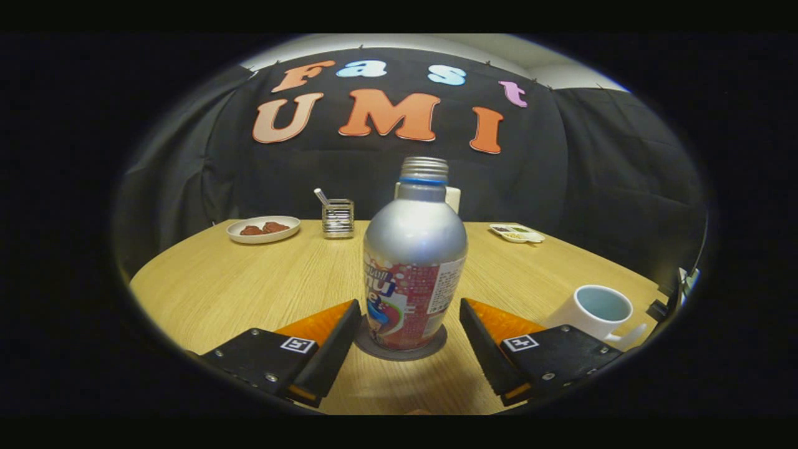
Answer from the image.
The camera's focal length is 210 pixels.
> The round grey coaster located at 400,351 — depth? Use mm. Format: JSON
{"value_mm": 137}
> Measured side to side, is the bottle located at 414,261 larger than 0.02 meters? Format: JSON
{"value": true}
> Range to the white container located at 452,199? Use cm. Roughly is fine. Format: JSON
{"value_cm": 39}
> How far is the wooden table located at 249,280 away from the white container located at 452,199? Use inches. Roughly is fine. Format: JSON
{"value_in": 15}
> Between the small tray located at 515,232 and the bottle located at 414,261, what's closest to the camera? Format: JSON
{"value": "bottle"}
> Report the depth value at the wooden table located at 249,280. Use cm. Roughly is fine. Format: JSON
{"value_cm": 21}
